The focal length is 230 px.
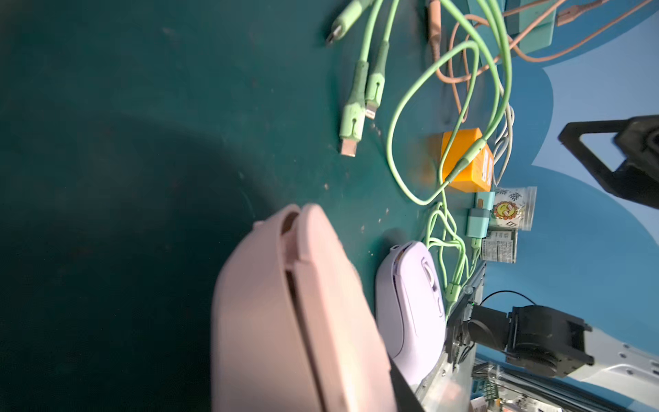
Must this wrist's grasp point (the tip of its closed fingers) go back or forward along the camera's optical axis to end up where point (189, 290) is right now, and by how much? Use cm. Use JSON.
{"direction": "back", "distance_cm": 2.7}

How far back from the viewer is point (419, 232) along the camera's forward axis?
0.688 ft

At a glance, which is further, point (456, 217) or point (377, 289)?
point (456, 217)

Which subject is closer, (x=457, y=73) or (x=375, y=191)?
(x=375, y=191)

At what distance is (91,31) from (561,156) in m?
0.766

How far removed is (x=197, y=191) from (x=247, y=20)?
2.07 inches

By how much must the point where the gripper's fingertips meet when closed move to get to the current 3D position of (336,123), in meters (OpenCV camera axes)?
(0.005, -0.094, 0.013)

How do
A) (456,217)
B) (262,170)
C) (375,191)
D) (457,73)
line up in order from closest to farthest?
(262,170), (375,191), (457,73), (456,217)

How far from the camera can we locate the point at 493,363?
69.3 cm

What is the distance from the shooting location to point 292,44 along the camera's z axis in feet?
0.278

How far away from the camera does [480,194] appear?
39.1 cm

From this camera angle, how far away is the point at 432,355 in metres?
0.152

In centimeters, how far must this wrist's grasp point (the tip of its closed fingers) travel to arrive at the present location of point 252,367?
5.5

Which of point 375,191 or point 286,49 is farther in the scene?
point 375,191

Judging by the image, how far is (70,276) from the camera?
0.164ft

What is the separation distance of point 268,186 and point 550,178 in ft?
2.378

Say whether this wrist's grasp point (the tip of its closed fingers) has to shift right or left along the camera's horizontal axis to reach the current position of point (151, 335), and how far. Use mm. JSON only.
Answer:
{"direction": "left", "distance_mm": 47}

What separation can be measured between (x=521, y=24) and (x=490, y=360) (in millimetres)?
787

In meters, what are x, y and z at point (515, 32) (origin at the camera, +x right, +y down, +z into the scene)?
(0.241, -0.228, 0.293)

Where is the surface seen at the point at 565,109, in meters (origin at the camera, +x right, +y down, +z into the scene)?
(0.530, -0.238, 0.510)

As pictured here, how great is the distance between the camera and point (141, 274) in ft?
0.195

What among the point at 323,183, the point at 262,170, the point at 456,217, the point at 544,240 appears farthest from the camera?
the point at 544,240

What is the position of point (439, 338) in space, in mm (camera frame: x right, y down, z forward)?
(77, 72, 155)

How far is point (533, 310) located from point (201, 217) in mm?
478

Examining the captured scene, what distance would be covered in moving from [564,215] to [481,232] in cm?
35.3

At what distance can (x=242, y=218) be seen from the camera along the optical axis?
0.078m

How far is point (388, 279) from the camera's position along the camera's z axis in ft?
0.474
